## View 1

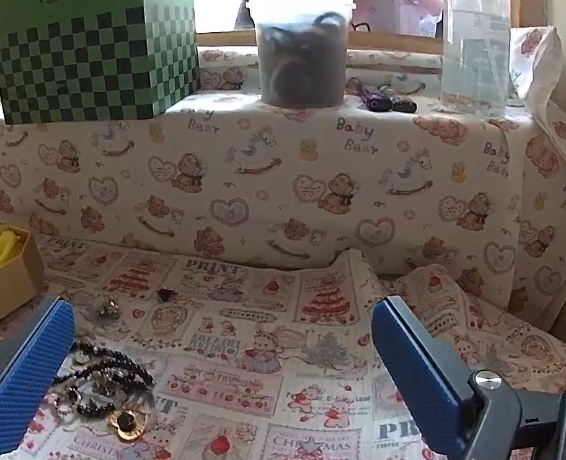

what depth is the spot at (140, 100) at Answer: It's about 0.277 meters away.
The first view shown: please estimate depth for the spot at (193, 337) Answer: 0.268 meters, roughly.
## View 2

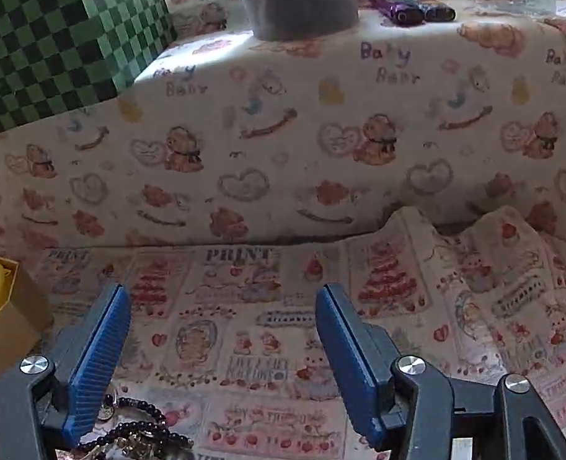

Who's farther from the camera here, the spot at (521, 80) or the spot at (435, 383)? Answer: I'd go with the spot at (521, 80).
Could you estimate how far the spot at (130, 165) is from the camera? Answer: I'd say 0.266 meters.
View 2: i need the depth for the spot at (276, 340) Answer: 0.224 meters.
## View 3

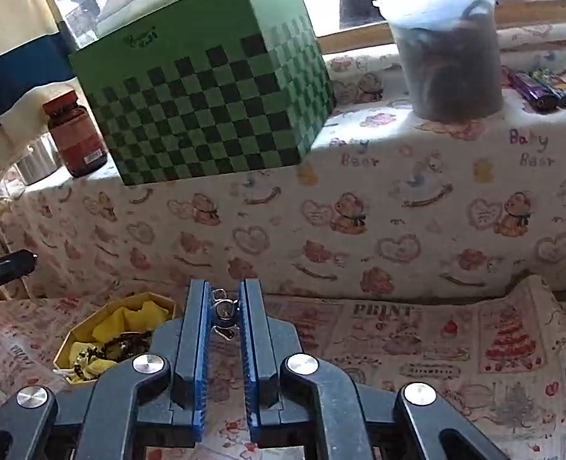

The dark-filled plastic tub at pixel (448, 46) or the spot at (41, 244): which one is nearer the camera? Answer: The dark-filled plastic tub at pixel (448, 46), it seems.
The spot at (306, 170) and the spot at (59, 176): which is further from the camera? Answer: The spot at (59, 176) is further away.
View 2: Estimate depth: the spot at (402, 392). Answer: About 0.079 meters.
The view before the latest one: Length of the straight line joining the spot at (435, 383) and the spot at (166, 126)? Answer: They're about 0.225 meters apart.
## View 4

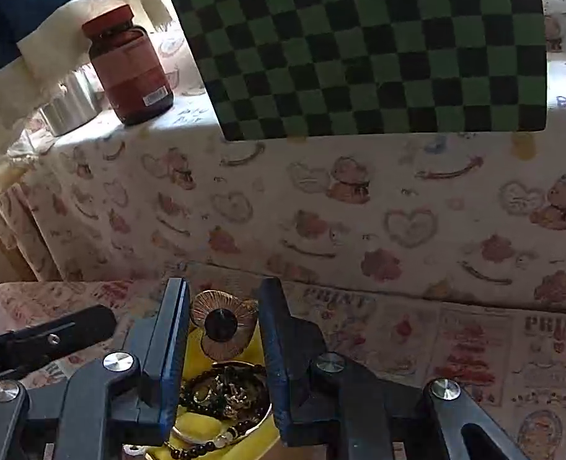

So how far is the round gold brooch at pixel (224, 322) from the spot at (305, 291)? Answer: Somewhere around 0.189 meters.
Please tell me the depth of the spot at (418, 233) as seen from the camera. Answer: Maybe 0.236 meters.
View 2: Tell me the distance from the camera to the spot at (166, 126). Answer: Somewhere near 0.241 meters.
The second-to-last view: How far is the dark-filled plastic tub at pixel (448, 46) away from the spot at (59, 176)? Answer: Estimated: 0.491 meters.
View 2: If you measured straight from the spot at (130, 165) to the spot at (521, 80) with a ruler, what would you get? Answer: approx 0.286 meters
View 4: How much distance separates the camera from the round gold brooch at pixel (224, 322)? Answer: Estimated at 0.121 meters.
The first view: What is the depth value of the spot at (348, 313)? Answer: Looks like 0.293 meters.
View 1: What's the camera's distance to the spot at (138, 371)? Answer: Close to 0.215 meters.
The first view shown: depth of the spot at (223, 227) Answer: Maybe 0.355 meters.
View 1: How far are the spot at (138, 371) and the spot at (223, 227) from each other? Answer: Somewhere around 0.172 meters.
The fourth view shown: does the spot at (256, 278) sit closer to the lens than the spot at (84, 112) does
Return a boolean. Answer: true
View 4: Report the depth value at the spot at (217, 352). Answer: Maybe 0.120 meters.
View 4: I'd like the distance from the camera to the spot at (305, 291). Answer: 0.306 meters.
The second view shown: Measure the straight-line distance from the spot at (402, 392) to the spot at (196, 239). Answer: Around 0.257 meters, point to point.
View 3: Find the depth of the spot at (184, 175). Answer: Approximately 0.298 meters.
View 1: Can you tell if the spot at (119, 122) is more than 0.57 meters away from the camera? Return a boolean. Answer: false
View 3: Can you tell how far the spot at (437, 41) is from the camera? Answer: Around 0.221 meters.
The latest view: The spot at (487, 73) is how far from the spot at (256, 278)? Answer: That's roughly 0.248 meters.
